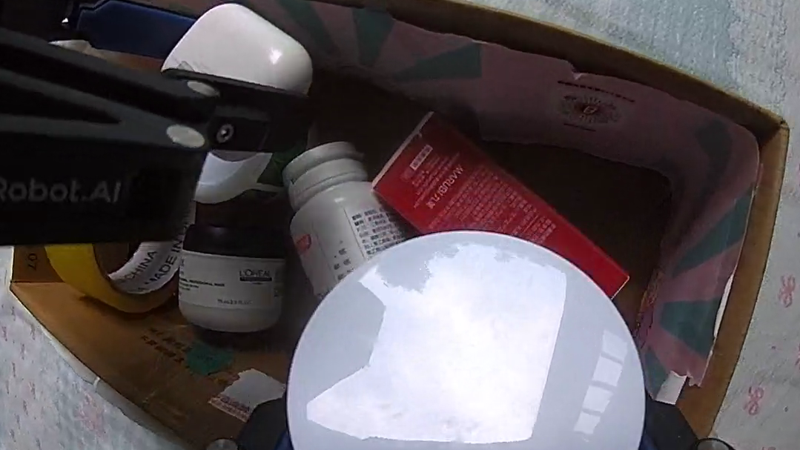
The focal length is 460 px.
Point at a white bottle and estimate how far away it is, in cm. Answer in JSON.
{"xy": [344, 219], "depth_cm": 18.3}
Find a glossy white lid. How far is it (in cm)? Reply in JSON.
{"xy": [466, 399], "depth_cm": 7.9}
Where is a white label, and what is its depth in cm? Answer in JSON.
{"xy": [233, 285], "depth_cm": 18.4}
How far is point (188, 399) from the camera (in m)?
0.149
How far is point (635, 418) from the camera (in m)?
0.077
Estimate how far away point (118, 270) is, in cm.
17.1
